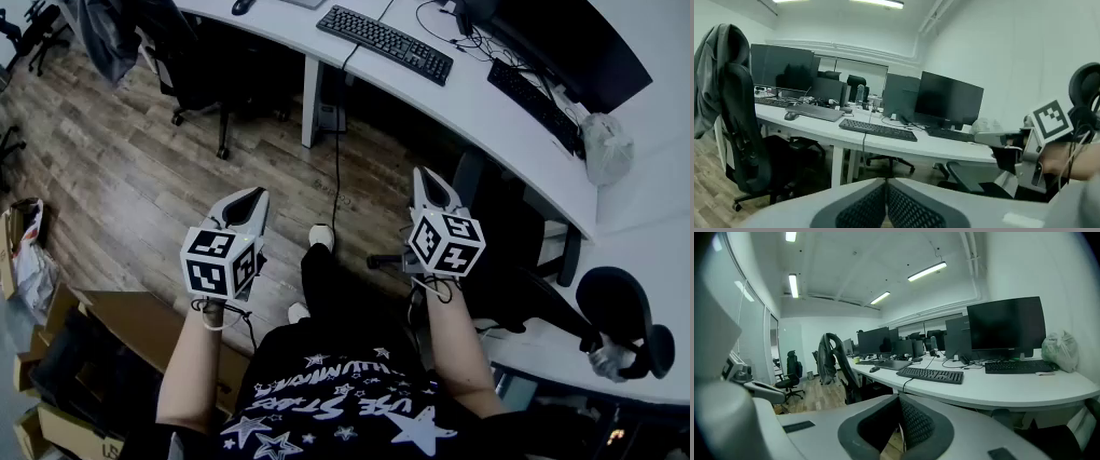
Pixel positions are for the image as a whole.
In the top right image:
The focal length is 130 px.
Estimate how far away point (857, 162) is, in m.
1.37
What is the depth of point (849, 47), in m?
3.51
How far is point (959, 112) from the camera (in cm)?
106.5
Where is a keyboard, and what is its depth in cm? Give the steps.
Position in the image: (877, 131)
Edges: (840, 123), (915, 137)
Apparent size = √((915 − 840)² + (137 − 123)²) = 76 px
True size ≈ 43.8 cm
Depth = focal length × true size ÷ apparent size = 130 × 43.8 ÷ 76 = 74.9 cm
